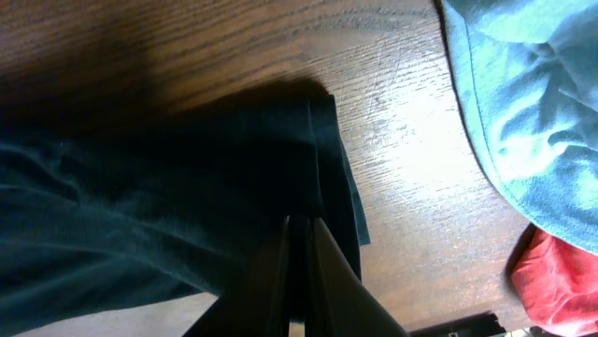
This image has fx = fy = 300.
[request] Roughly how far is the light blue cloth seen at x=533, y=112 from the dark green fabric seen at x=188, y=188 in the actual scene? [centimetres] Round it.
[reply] Roughly 19 centimetres
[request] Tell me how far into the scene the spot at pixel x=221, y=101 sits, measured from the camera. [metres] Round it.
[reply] Roughly 0.15 metres
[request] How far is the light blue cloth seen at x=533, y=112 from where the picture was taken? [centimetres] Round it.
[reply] Roughly 16 centimetres
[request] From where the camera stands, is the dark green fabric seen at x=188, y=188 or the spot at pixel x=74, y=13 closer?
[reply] The spot at pixel x=74, y=13
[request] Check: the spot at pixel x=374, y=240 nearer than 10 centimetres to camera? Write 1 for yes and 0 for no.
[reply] 0
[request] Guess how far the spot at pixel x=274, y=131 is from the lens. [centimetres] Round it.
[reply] Roughly 16 centimetres
